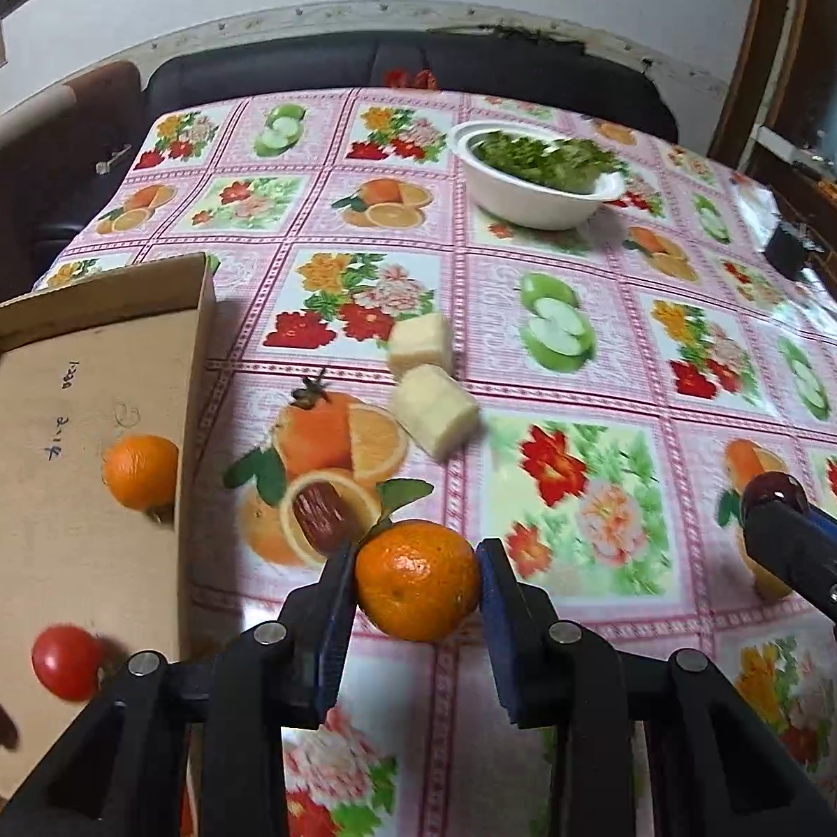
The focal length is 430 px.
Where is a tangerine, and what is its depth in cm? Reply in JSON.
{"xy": [416, 582], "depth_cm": 9.9}
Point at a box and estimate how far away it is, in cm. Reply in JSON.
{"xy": [45, 471], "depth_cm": 16.5}
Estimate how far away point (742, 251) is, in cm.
36.0
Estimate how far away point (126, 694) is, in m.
0.06
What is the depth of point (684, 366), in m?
0.24
